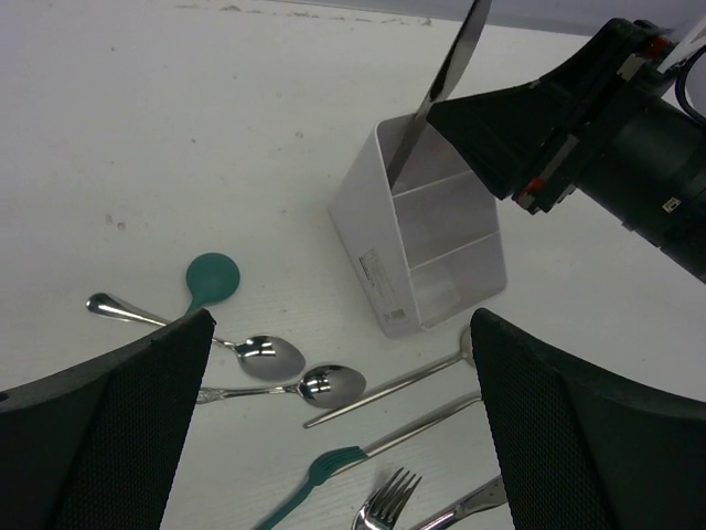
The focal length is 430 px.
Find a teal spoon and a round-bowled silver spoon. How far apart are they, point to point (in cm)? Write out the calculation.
Teal spoon: pixel (212, 273), depth ≈ 35.0 cm
Round-bowled silver spoon: pixel (268, 358), depth ≈ 34.2 cm
Gap across the image ≈ 8.2 cm
Depth gap = 35.0 − 34.2 = 0.8 cm
Straight-line distance = √(gap across the image² + depth gap²) = √(8.2² + 0.8²) = 8.2 cm
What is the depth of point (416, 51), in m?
0.500
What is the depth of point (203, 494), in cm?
31.4
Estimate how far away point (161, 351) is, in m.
0.112
